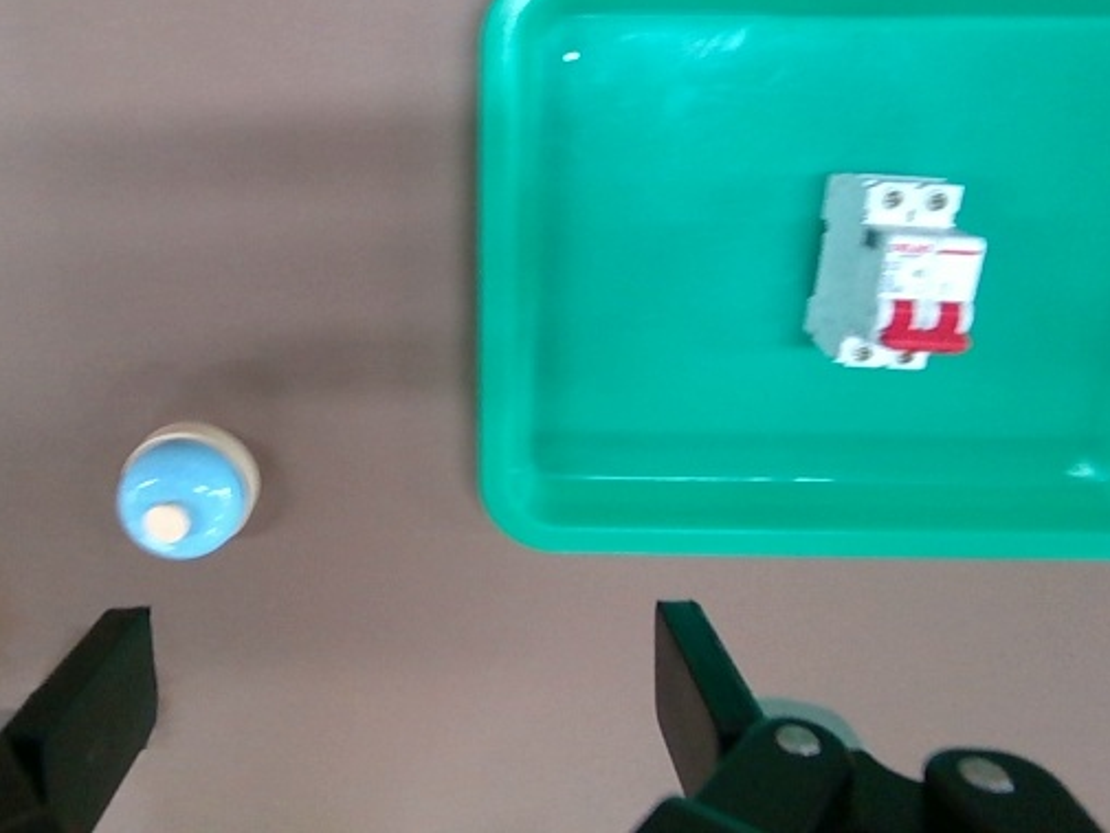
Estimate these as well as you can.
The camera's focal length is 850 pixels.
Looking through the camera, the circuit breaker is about 31.9 cm away.
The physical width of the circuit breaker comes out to 6.4 cm.
